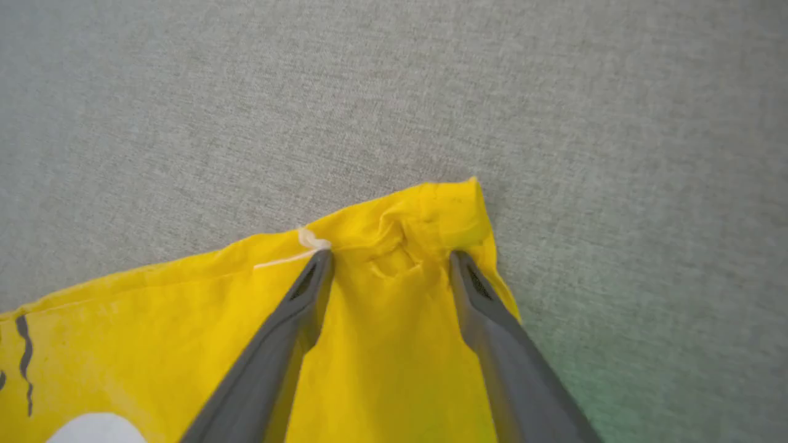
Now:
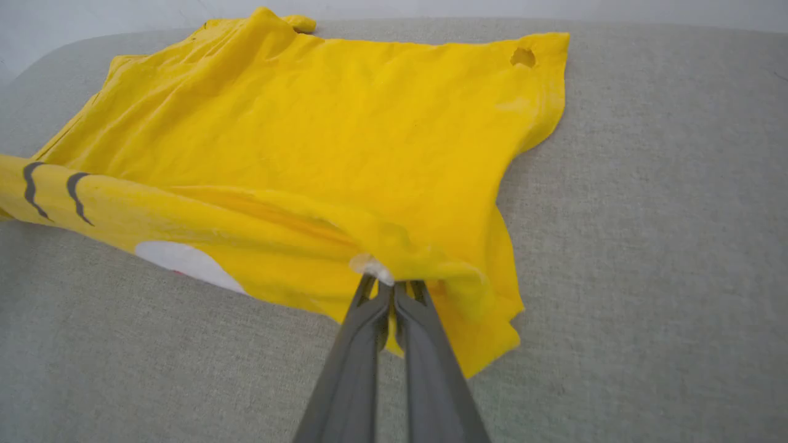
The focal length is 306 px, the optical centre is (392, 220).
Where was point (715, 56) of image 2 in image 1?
out of view
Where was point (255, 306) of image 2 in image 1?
out of view
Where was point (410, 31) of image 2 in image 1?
out of view
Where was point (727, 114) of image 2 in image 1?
out of view
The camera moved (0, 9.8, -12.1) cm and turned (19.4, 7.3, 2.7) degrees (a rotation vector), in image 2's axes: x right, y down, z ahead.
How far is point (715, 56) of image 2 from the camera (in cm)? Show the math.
In image 1: out of view, so can't triangulate
Depth by eye ≈ 23.9 cm
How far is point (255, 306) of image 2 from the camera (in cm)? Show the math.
In image 1: out of view, so can't triangulate
Depth by eye ≈ 17.3 cm
